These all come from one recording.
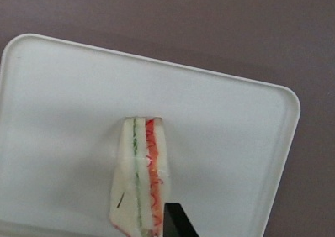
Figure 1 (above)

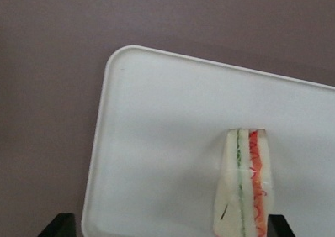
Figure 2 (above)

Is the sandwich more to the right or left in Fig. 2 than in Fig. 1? Right
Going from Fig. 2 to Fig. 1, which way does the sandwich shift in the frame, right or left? Left
